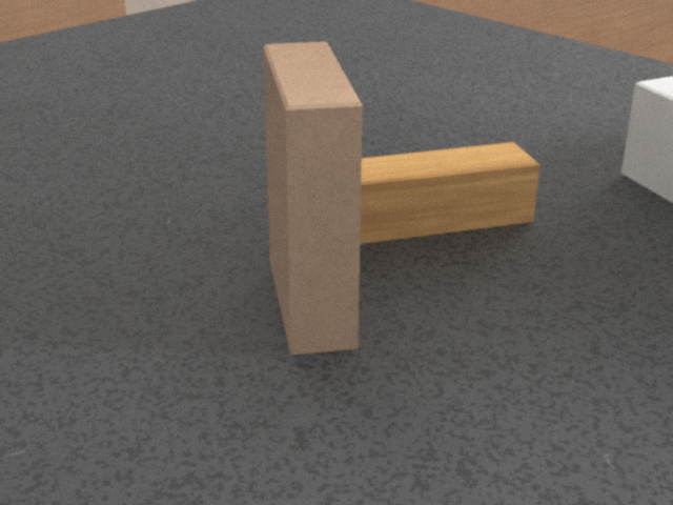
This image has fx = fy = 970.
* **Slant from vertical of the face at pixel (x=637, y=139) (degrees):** 0
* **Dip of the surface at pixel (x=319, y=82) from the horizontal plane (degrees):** 0
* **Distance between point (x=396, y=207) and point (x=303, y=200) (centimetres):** 7.8
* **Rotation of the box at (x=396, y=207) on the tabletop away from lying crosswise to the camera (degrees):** 16
